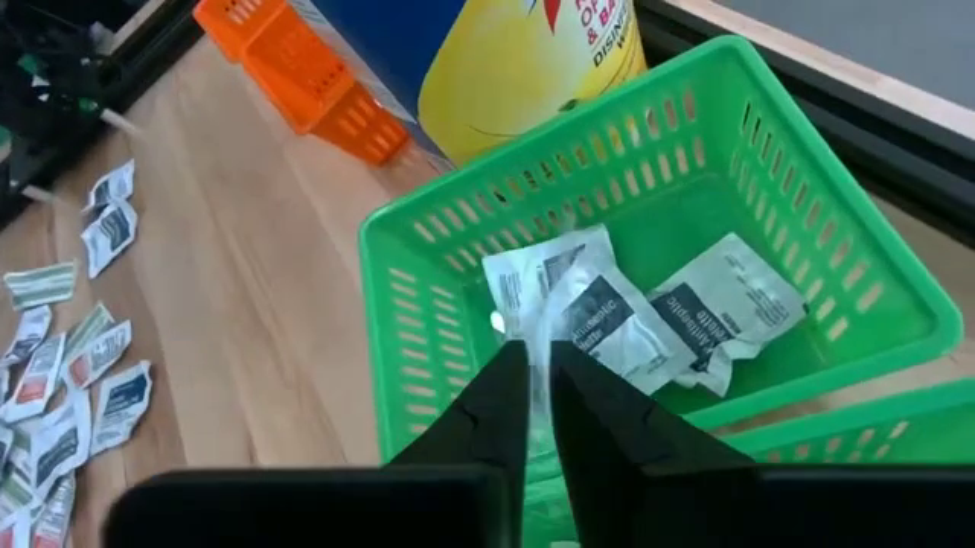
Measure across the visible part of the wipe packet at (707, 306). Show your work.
Actual size: about 3.9 cm
Edge pixels: (675, 274), (756, 355)
Apparent size = sqrt((756 - 675)^2 + (355 - 274)^2) = 115 px
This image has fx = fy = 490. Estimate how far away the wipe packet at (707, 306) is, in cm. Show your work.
Distance = focal length * actual size / apparent size = 490 * 3.9 / 115 = 16.6 cm
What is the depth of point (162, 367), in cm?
30.6
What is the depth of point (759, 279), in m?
0.174
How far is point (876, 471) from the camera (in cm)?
3.5
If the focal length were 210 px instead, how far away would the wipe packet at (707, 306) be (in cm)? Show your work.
Distance = focal length * actual size / apparent size = 210 * 3.9 / 115 = 7.1 cm
